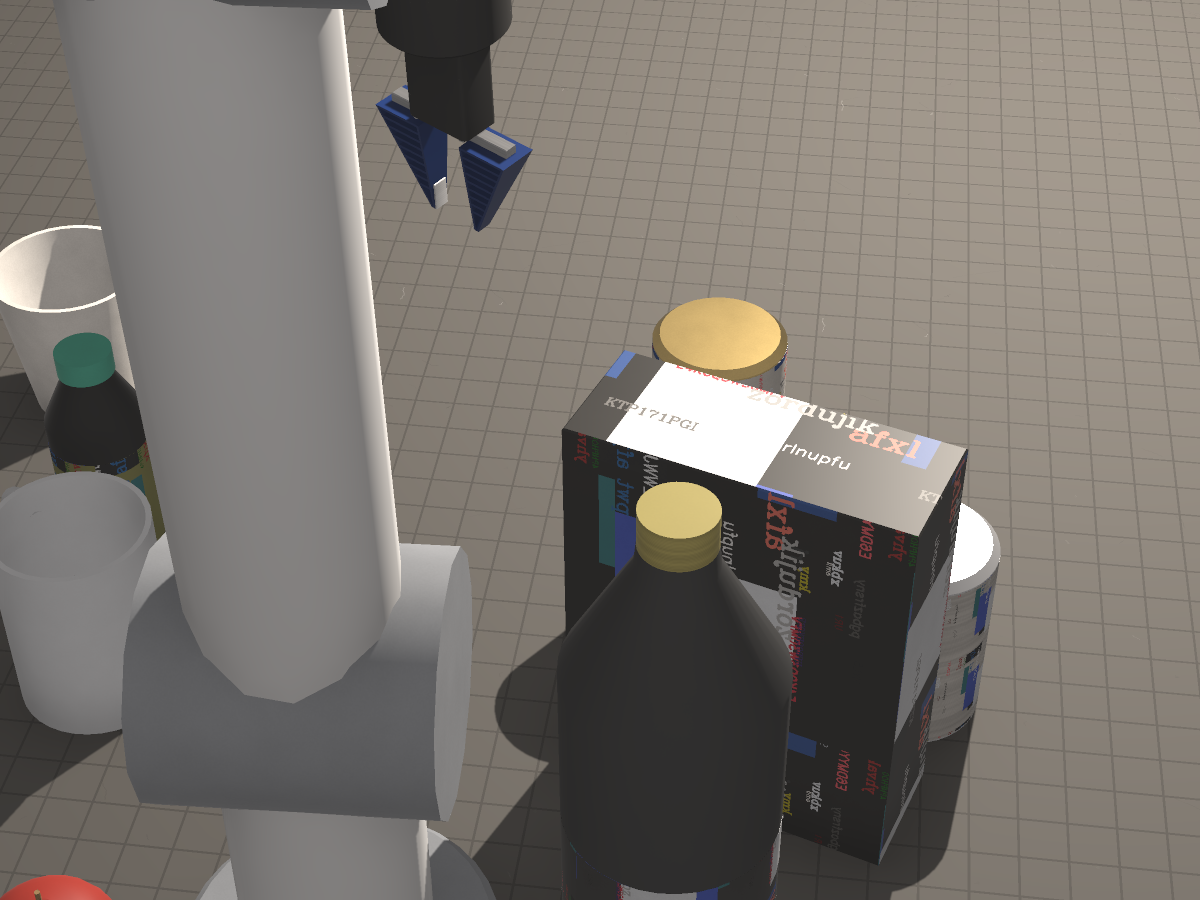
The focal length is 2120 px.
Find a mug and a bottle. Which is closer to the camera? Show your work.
Mug: pixel (77, 611), depth ≈ 102.6 cm
Bottle: pixel (673, 721), depth ≈ 75.5 cm
Depths: 75.5 < 102.6
Answer: bottle
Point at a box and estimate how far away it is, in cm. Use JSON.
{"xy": [804, 553], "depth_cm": 91.2}
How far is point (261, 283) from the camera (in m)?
0.653
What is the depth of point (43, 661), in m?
1.050
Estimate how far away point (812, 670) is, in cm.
95.3
